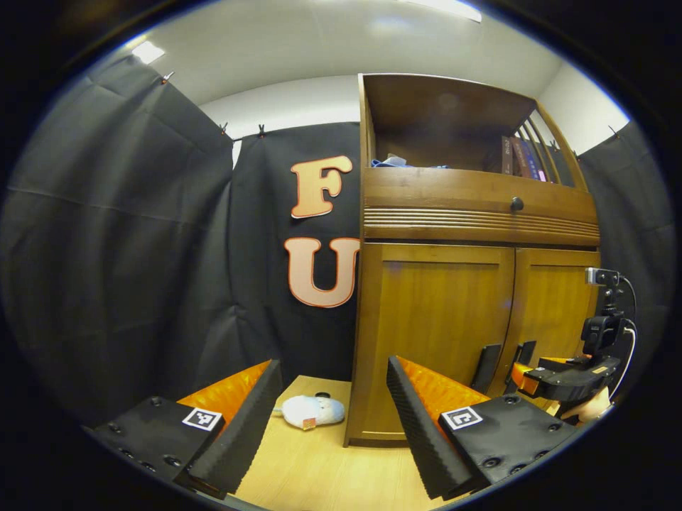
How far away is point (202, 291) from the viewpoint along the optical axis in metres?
0.787

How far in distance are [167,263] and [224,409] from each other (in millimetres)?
783

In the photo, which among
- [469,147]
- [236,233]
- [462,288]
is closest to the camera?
[462,288]

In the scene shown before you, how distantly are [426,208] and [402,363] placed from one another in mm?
315

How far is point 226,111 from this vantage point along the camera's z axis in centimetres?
117.4

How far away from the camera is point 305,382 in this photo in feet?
2.659

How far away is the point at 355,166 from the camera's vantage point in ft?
2.989

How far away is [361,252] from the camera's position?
1.303 ft

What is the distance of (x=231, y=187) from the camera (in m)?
0.998

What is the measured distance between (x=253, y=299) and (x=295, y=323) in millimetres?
224

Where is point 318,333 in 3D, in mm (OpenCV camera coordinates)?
(-92, 371, 899)

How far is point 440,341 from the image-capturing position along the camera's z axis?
356 millimetres

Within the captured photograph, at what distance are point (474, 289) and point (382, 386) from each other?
0.887 feet

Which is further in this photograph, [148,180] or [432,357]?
[148,180]

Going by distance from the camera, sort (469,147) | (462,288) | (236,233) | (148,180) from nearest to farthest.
(462,288) < (148,180) < (469,147) < (236,233)

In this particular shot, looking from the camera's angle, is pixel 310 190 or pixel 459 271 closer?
pixel 459 271

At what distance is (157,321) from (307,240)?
680 millimetres

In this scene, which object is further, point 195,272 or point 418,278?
point 195,272

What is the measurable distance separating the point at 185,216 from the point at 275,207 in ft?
1.328

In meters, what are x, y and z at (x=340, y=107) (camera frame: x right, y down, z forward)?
(0.006, -0.947, 1.026)

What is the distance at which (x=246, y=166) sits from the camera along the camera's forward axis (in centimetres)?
100.4

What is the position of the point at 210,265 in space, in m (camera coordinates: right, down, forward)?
(-0.545, 0.048, 0.840)

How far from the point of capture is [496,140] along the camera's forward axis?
0.689 m
